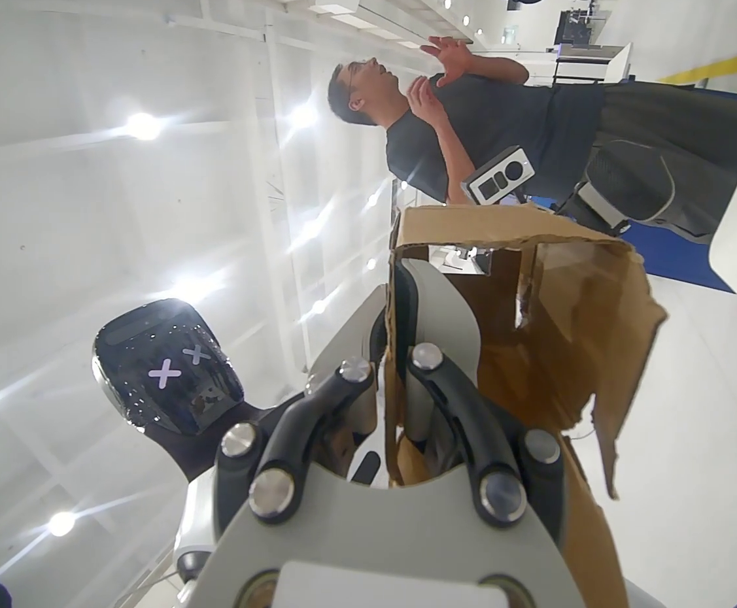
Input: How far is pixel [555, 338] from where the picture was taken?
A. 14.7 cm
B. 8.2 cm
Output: A.
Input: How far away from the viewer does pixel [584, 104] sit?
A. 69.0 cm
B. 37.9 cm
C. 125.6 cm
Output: A.
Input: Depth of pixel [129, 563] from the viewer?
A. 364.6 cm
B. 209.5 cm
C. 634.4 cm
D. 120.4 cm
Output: A.
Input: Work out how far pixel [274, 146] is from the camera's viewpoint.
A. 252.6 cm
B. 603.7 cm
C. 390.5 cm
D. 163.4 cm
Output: C.
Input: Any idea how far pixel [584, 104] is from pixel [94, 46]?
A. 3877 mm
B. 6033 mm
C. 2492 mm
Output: A.
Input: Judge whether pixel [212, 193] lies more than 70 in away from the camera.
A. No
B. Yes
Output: B.
